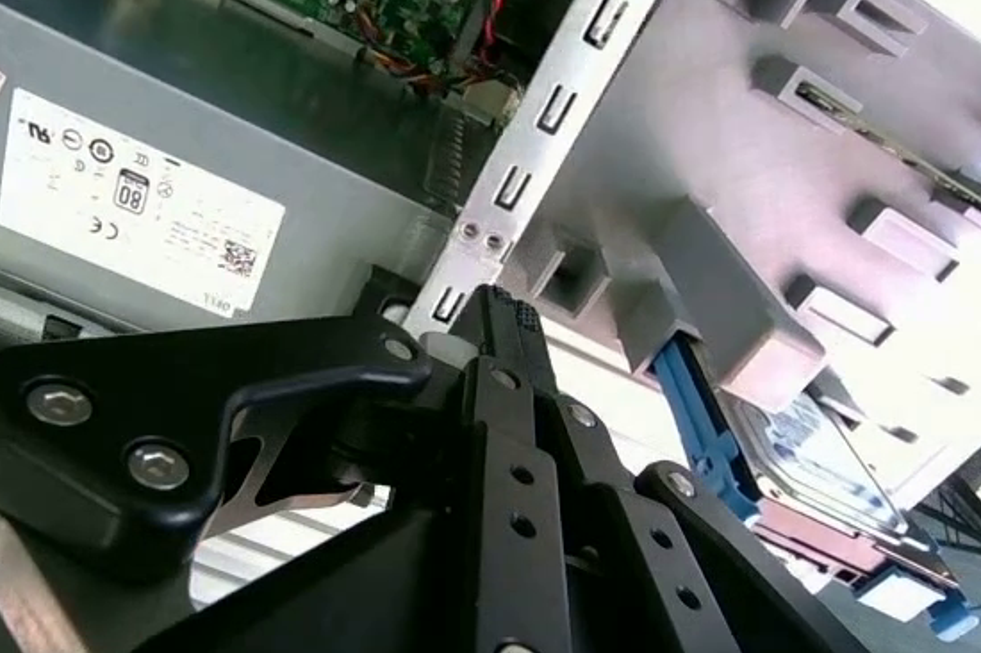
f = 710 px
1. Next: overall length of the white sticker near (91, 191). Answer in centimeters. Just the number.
7.7
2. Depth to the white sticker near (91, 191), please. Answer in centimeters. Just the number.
20.1
